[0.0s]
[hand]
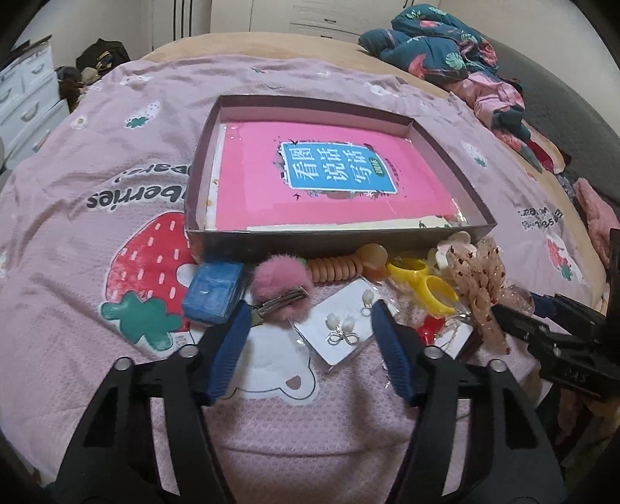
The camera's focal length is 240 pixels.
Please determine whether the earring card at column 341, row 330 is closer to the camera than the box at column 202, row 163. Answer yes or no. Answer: yes
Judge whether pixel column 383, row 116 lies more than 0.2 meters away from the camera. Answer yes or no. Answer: yes
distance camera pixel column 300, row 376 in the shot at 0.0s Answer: It's about 0.130 meters away.
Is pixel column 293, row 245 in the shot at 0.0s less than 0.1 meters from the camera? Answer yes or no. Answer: no
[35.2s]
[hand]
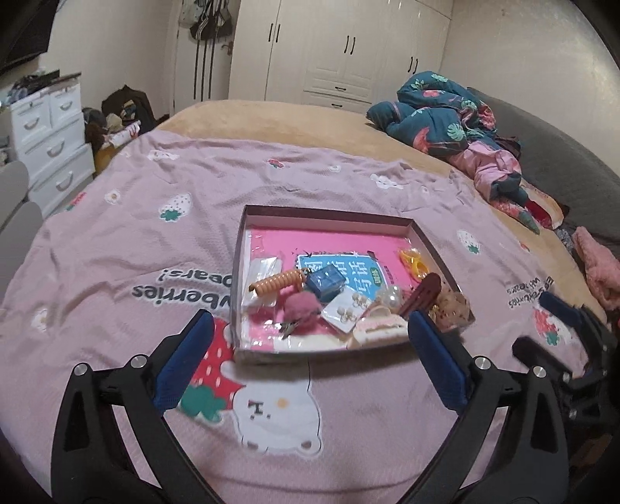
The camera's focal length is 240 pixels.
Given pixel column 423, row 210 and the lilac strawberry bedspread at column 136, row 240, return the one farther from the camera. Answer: Pixel column 423, row 210 is more distant.
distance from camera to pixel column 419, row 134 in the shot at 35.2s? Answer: Maybe 1.048 meters.
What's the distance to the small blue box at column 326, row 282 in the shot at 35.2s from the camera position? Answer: Depth: 0.280 meters.
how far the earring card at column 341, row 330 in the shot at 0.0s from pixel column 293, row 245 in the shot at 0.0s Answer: Estimated: 0.063 meters.
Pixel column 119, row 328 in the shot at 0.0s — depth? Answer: It's 0.108 meters away.
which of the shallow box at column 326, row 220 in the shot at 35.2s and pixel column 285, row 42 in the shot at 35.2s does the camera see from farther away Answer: Pixel column 285, row 42 in the shot at 35.2s is more distant.
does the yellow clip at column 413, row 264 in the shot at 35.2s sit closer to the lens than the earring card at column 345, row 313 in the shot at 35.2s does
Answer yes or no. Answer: no
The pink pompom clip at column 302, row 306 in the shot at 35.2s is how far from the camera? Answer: 0.243 meters, roughly.
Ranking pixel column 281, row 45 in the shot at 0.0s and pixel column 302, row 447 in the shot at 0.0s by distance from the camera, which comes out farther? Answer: Pixel column 281, row 45 in the shot at 0.0s is farther.
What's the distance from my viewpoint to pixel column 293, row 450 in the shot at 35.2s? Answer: About 0.150 meters.
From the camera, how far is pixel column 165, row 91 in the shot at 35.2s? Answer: Pixel column 165, row 91 in the shot at 35.2s sits about 2.235 meters away.
